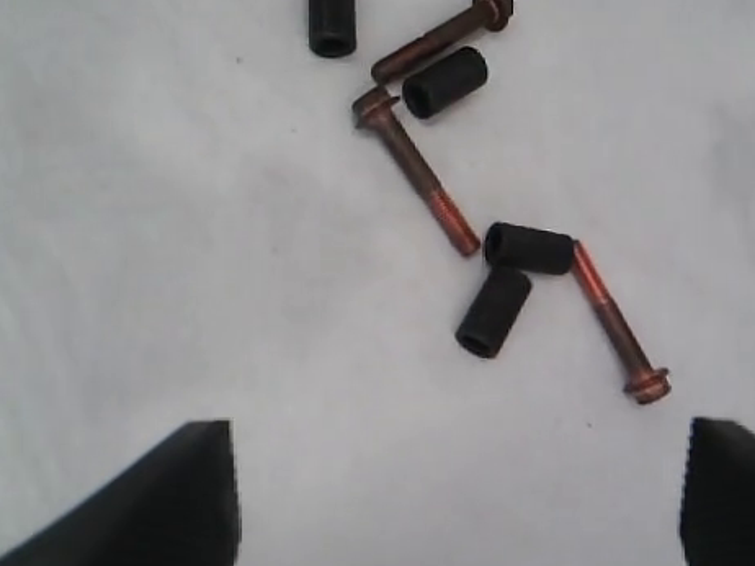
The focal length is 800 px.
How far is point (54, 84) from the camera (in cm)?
25.7
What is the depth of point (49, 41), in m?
0.259
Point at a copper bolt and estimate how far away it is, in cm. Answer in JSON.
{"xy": [649, 385], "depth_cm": 33.4}
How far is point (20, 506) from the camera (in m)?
0.229
